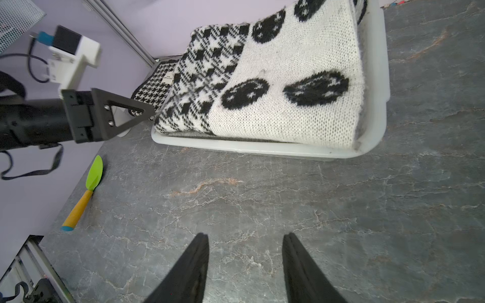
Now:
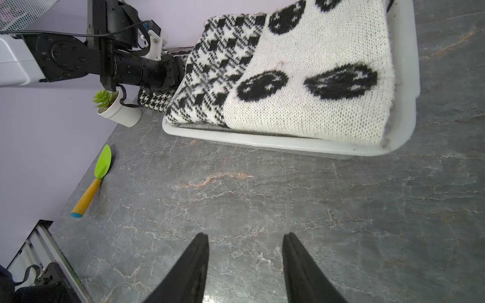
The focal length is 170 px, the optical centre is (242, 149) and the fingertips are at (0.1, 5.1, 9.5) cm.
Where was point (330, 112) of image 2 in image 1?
[306, 118]
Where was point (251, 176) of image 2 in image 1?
[241, 181]
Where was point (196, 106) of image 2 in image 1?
[183, 115]
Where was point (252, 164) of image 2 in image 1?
[241, 169]
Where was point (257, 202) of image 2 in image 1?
[247, 207]
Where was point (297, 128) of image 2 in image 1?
[278, 134]
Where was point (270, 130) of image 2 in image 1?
[254, 136]
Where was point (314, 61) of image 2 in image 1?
[293, 69]
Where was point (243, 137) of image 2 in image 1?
[229, 144]
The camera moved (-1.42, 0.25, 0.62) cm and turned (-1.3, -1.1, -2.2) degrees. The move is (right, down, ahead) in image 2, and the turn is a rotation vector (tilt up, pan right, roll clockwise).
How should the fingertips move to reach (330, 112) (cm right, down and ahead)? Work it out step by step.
Match in image 1: (306, 118)
Lens distortion: small
Without the rotation = (306, 118) rotated by (1.3, 1.1, 2.2) degrees = (311, 116)
Disparity in x = 311 − 330 = -19 px
Pixels from centre = 311 − 242 = 69 px
Depth = (focal length × move right − pixels from centre × move ahead) / disparity = (170 × (-1.42) − 69 × 0.62) / (-19) = (-241.4 − 42.78) / (-19) = -284.18 / (-19) = 15.0 cm
Right of the camera ≈ 7.8 cm
Down from the camera ≈ -3.0 cm
From the fingertips = (right, down, depth) − fingertips = (7.8, -3.0, 15.0) − (0.1, 5.1, 9.5) = (7.7, -8.1, 5.5) cm
Between the fingers? no
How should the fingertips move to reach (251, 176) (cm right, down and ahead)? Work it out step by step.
Match in image 1: (241, 181)
Lens distortion: small
Without the rotation = (241, 181) rotated by (1.3, 1.1, 2.2) degrees = (243, 177)
Disparity in x = 243 − 251 = -8 px, too small to triangulate
Estimated depth ≈ 30.6 cm
Right of the camera ≈ 1.6 cm
Down from the camera ≈ 4.6 cm
From the fingertips = (right, down, depth) − fingertips = (1.6, 4.6, 30.6) − (0.1, 5.1, 9.5) = (1.5, -0.5, 21.1) cm
Between the fingers? no
